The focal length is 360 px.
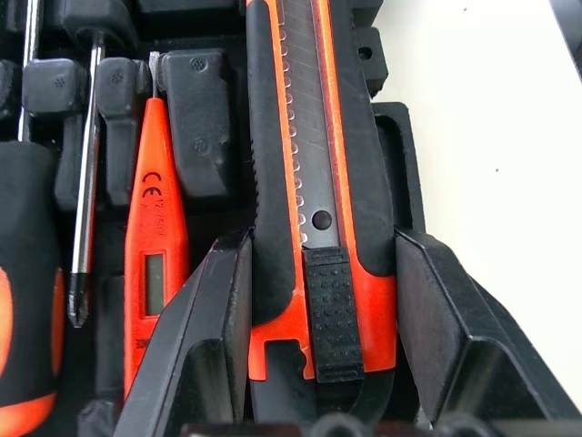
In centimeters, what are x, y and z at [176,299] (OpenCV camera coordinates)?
(-2.3, 1.6, 7.1)

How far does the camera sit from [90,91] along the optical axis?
0.381ft

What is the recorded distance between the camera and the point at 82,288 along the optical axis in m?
0.101

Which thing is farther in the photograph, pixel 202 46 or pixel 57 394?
pixel 202 46

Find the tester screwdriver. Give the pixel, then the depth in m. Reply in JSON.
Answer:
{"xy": [155, 228], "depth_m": 0.102}

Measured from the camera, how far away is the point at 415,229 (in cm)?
9.3

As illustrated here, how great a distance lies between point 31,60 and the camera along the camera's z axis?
11.7 centimetres

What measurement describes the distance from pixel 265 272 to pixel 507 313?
0.055 meters

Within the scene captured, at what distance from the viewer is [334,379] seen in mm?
88

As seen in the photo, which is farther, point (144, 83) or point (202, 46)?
point (202, 46)

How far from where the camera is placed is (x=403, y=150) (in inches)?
3.97

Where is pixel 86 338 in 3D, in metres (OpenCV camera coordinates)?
(-0.060, 0.035, 0.104)

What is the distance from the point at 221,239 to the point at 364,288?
0.130 ft

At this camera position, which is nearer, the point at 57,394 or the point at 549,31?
the point at 57,394

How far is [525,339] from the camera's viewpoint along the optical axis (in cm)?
6.1

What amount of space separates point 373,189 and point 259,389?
60 millimetres

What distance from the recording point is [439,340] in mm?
68

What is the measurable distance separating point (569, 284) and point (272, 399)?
11.2 cm
